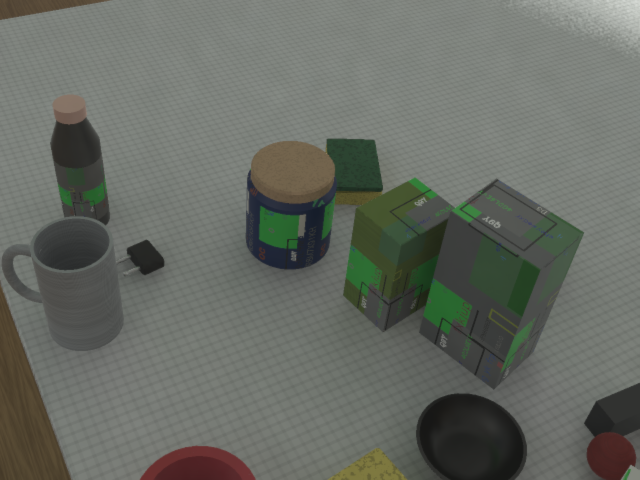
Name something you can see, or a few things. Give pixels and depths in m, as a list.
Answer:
- bowl [470, 439]: 0.712 m
- box [497, 280]: 0.683 m

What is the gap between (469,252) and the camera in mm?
692

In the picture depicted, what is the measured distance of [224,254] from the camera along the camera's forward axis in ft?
2.80

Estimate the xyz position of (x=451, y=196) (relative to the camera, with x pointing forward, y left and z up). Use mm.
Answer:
(949, -153, 51)

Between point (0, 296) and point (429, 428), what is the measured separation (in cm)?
122.1

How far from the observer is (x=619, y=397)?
2.355 feet

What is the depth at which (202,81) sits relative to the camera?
42.33 inches

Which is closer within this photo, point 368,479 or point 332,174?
point 368,479

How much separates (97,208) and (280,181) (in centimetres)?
20.5

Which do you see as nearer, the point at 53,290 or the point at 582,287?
the point at 53,290

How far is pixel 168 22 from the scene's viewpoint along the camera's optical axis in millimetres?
1174

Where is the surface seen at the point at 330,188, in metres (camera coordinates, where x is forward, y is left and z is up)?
(0.797, -0.010, 0.050)

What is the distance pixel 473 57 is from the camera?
1172mm

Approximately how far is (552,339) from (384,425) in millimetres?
204

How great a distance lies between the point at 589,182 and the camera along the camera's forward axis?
3.241 ft

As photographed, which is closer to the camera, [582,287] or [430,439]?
[430,439]

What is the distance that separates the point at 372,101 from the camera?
3.522 ft

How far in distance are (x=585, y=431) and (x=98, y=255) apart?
1.544 ft
